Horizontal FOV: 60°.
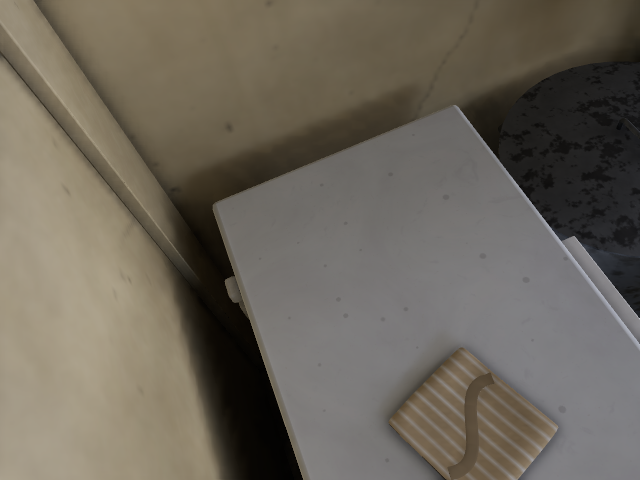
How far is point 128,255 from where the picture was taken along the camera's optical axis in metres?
0.99

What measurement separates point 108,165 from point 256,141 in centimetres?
46.5

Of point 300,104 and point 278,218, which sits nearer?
point 278,218

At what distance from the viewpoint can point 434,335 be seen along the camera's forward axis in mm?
1013

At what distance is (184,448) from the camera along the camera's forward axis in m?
0.86

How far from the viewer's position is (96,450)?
58.6 cm

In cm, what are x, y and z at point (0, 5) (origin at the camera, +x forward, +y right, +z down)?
(77.1, -44.5, -32.7)

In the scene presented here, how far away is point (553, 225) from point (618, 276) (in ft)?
0.69

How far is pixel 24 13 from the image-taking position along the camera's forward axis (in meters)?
0.86

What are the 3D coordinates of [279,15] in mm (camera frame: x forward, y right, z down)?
(1141, -84, -463)

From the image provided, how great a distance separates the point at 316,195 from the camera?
1225mm

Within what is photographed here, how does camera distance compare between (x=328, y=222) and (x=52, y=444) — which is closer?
(x=52, y=444)

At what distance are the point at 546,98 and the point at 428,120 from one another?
1.294 feet

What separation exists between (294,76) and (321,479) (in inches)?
33.72

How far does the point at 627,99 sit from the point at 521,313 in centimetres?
74.5

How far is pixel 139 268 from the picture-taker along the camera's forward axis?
1020mm

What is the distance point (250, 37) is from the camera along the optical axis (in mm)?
1157

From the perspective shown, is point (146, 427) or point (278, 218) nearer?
point (146, 427)

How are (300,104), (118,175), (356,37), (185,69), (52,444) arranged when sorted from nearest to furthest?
(52,444) → (118,175) → (185,69) → (356,37) → (300,104)

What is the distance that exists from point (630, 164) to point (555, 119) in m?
0.21

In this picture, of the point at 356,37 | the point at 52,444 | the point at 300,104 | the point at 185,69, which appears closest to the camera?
the point at 52,444

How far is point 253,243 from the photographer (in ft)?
3.89

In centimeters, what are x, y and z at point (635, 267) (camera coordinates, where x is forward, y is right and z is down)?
(125.9, 71.8, 6.3)
